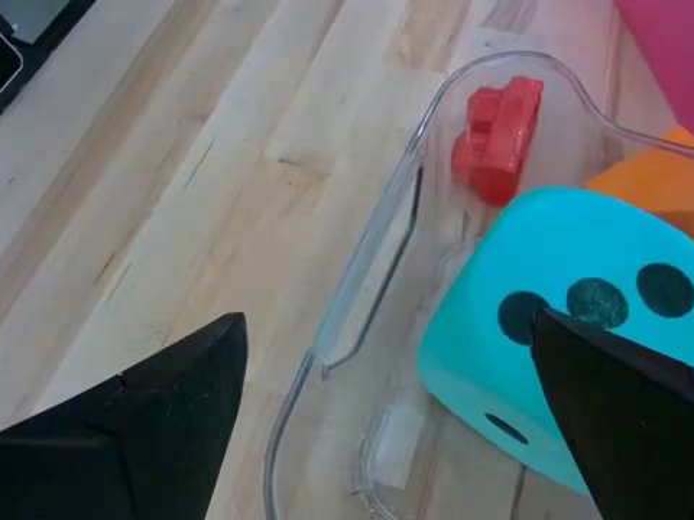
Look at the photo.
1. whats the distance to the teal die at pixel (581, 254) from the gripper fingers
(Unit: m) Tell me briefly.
About 0.074 m straight-line.
